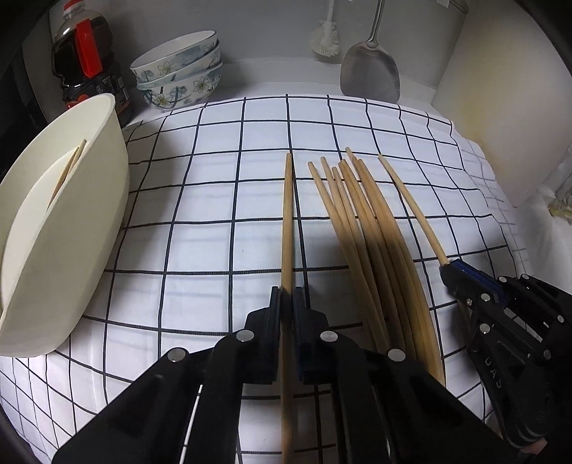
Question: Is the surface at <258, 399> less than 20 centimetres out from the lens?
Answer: yes

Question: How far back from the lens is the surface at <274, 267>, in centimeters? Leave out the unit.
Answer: 13.9

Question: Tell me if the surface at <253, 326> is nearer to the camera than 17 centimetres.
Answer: yes

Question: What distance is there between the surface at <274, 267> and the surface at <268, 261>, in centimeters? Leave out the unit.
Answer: 0.5

